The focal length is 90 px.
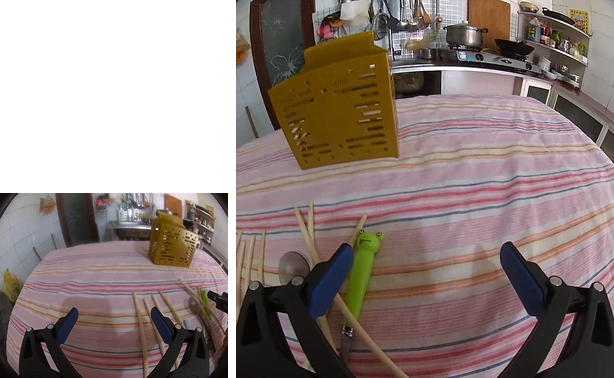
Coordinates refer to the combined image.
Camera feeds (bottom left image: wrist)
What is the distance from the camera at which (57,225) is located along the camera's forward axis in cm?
106.6

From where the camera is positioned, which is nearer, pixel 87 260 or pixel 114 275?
pixel 114 275

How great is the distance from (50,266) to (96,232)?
1302mm

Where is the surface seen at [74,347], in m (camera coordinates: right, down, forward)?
(-0.061, 0.099, 0.099)

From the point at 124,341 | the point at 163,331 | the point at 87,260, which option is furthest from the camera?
the point at 87,260

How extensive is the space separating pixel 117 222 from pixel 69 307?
4.273 feet

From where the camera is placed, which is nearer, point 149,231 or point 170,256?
point 170,256

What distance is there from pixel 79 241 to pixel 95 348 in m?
1.664

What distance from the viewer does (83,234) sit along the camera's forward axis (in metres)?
1.296

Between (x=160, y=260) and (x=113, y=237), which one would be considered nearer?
(x=160, y=260)

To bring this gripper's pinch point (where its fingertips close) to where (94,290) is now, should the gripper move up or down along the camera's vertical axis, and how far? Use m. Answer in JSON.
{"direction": "up", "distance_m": 0.021}

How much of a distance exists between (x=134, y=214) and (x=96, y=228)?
2.140ft

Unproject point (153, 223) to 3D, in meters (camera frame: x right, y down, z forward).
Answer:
(0.117, -0.181, 0.198)

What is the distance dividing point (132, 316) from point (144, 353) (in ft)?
0.216

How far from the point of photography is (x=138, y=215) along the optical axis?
1.025 meters

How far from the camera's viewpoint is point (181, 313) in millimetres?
125

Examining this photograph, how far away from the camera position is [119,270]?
0.717 ft

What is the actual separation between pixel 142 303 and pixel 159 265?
0.489 ft

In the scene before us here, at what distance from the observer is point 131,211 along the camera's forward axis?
3.199 feet

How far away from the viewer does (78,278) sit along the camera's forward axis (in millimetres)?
203

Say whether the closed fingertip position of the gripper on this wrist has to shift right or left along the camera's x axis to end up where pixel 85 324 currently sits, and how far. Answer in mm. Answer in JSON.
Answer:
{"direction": "left", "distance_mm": 47}

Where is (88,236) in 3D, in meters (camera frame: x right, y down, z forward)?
(-0.447, -0.826, 1.333)

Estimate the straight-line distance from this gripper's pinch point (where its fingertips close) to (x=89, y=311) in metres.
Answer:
0.048

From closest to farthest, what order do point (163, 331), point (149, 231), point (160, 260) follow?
point (163, 331) < point (160, 260) < point (149, 231)

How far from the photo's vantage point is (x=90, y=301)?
15.9 cm

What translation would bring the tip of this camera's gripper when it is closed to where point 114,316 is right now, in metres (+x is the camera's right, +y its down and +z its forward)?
(0.002, 0.019, 0.008)

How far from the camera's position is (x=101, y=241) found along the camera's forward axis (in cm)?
140.4
